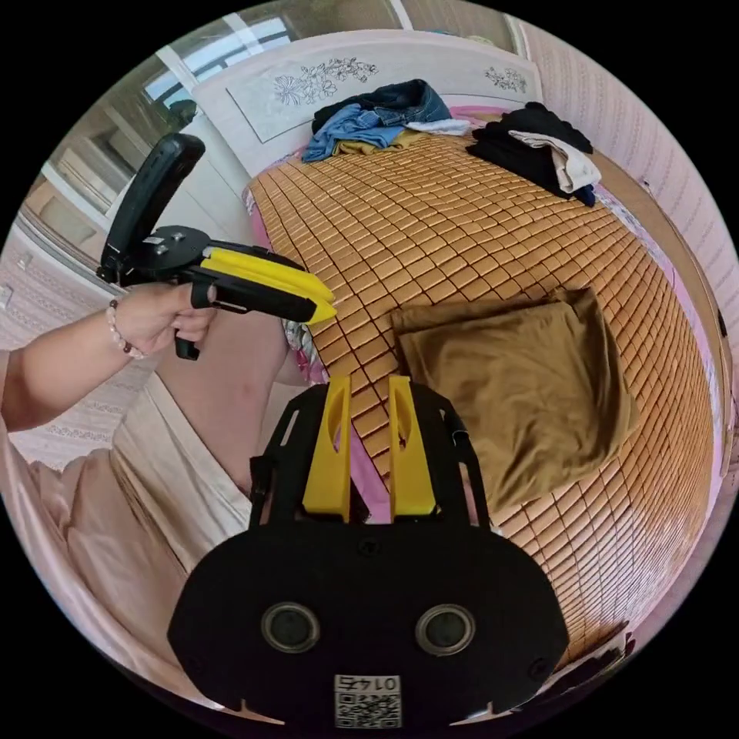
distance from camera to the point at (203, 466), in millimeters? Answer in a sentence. The distance between the lens and the point at (203, 466) is 193 millimeters.
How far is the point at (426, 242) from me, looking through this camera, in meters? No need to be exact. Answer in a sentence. The estimated depth of the point at (426, 242) from the camera is 0.27 meters.
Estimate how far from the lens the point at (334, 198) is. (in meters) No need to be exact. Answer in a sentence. The estimated depth of the point at (334, 198) from the camera is 0.35 meters.
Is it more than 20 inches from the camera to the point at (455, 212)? no
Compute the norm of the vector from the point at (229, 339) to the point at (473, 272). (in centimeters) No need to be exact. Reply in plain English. Straight-line distance, the point at (229, 339) to the point at (473, 272): 34 centimeters.
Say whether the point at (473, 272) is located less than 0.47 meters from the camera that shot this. yes
